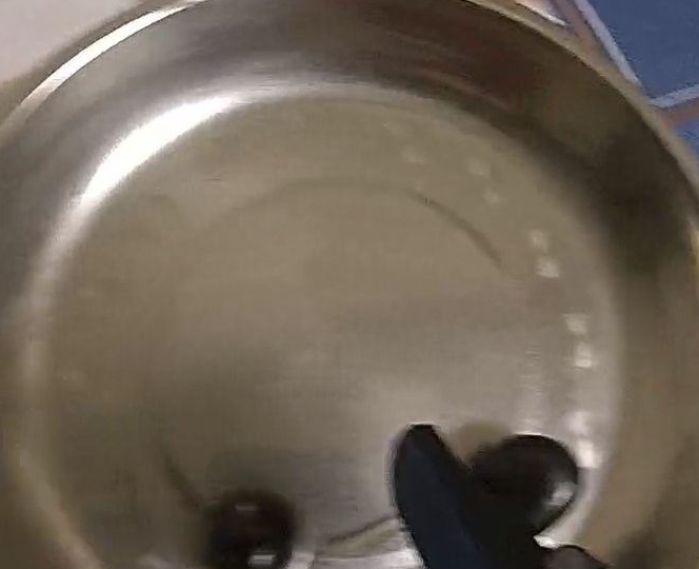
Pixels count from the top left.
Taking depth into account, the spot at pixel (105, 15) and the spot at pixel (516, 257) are 6 inches apart.
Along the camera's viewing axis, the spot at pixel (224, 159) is 8 inches out.
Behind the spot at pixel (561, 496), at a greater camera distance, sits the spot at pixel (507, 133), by 2 inches.
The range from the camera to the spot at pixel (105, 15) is 8 inches.
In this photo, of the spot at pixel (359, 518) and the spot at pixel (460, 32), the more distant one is the spot at pixel (460, 32).
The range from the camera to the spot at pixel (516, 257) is 8 inches.
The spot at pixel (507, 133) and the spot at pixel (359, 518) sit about 5 inches from each other.
